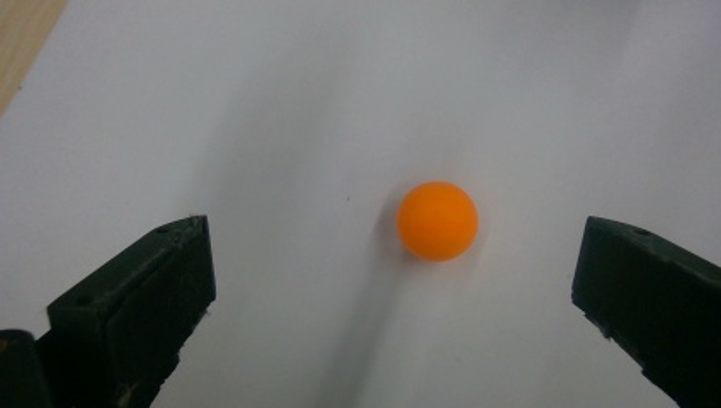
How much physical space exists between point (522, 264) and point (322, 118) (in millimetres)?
147

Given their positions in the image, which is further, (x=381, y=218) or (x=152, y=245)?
(x=381, y=218)

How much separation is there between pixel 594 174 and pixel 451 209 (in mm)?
95

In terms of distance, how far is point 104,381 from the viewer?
0.056m

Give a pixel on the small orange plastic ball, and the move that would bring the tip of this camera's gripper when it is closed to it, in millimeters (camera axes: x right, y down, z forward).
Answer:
(437,221), offset (27, 1, 63)

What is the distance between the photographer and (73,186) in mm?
245

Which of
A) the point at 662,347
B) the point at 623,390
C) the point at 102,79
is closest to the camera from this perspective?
the point at 662,347

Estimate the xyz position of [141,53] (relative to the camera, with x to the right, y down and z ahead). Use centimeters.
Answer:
(-15.5, -10.7, 25.9)

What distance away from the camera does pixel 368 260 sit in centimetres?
21.3

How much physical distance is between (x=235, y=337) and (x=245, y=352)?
1.1 centimetres

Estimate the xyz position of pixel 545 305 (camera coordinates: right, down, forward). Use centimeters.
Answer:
(9.9, 5.4, 19.7)

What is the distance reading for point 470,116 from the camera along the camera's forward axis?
0.223 m

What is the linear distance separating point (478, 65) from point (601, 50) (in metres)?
0.073

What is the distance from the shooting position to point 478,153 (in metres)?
0.217

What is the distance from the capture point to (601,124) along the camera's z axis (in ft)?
0.695

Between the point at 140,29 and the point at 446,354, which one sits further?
the point at 140,29

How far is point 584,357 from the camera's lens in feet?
0.622

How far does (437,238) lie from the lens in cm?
17.6
